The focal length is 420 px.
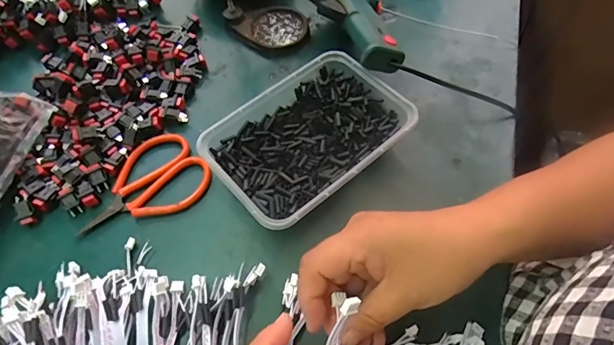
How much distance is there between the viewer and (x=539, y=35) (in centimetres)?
89.6

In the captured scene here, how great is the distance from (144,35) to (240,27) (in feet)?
0.327

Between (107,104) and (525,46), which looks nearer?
(107,104)

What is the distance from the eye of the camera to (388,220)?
24.8cm

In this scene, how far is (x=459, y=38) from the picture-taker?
1.479ft

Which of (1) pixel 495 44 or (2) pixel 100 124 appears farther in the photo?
(1) pixel 495 44

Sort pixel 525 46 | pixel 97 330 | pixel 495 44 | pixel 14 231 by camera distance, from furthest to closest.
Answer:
pixel 525 46 > pixel 495 44 > pixel 14 231 > pixel 97 330

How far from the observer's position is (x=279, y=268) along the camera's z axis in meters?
0.331

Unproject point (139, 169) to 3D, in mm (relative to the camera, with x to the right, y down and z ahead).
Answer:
(-149, -3, 373)

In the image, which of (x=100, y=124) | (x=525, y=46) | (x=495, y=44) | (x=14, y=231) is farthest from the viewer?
(x=525, y=46)

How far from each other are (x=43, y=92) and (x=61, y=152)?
7.3cm

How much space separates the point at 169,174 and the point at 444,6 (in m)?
0.355

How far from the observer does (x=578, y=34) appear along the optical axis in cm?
86.4

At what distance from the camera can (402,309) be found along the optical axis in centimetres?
24.6

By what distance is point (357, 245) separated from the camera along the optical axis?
241 mm

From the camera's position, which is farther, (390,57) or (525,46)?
(525,46)

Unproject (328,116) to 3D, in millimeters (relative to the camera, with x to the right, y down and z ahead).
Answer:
(19, -51, 383)

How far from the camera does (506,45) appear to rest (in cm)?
43.9

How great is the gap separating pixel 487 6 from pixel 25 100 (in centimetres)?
47.6

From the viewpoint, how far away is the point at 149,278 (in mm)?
318

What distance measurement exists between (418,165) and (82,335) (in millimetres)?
293

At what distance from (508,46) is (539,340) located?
0.331 meters

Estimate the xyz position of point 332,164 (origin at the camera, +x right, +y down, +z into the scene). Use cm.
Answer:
(2.2, -0.6, 35.6)
